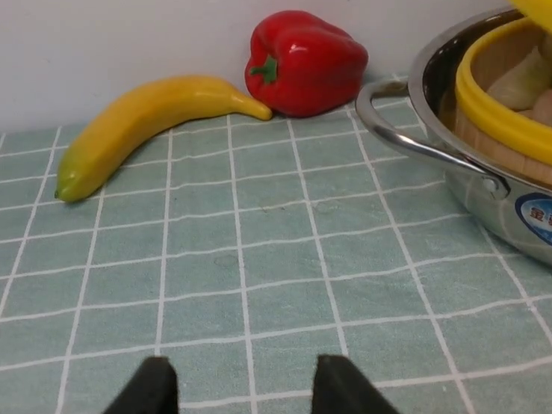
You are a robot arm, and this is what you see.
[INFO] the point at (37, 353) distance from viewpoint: 34.7 cm
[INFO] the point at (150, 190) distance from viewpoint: 46.8 cm
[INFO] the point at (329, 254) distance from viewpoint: 39.6 cm
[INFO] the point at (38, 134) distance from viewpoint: 55.0 cm
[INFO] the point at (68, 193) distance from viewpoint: 45.1 cm
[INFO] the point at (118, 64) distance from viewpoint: 53.7 cm
